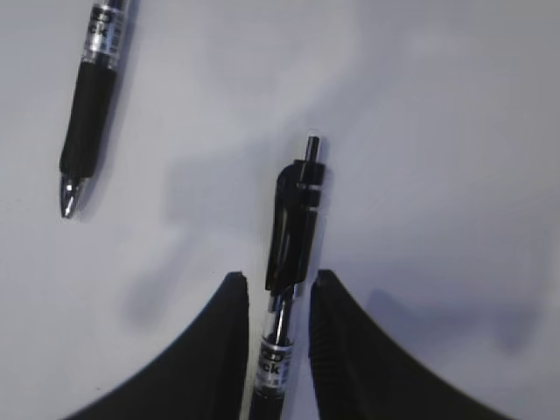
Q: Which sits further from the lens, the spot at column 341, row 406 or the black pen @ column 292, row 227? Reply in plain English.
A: Out of the black pen @ column 292, row 227 and the spot at column 341, row 406, the one further from the camera is the black pen @ column 292, row 227.
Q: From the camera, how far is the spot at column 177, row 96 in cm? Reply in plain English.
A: The distance from the camera to the spot at column 177, row 96 comes out to 15.6 cm.
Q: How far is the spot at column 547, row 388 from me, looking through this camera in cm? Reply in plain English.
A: In this image, the depth of the spot at column 547, row 388 is roughly 16.4 cm.
